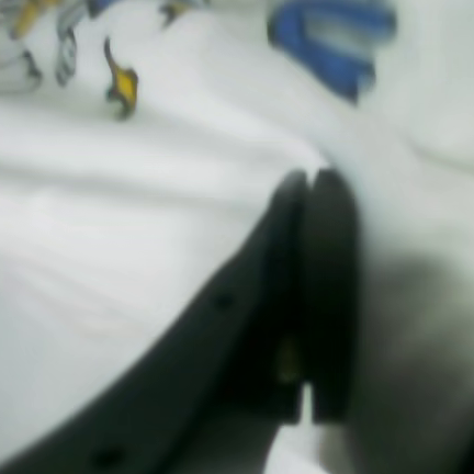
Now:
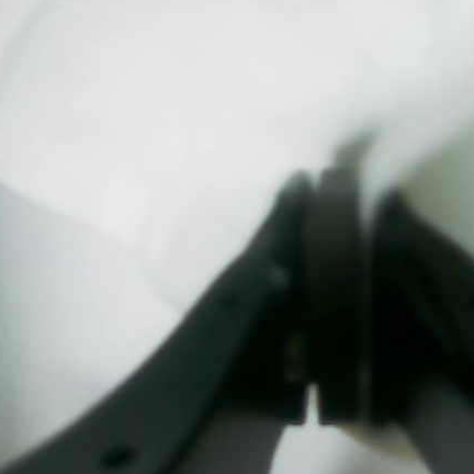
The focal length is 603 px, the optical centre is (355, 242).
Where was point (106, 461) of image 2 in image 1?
on the gripper
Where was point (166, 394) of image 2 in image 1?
on the gripper
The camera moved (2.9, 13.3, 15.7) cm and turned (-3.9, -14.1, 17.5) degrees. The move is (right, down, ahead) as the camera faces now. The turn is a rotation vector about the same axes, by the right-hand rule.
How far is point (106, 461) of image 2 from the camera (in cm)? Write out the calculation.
In image 1: it moves with the camera, so can't triangulate
Depth ≈ 6.0 cm
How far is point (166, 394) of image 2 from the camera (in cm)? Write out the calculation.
In image 1: it moves with the camera, so can't triangulate
Depth ≈ 6.9 cm
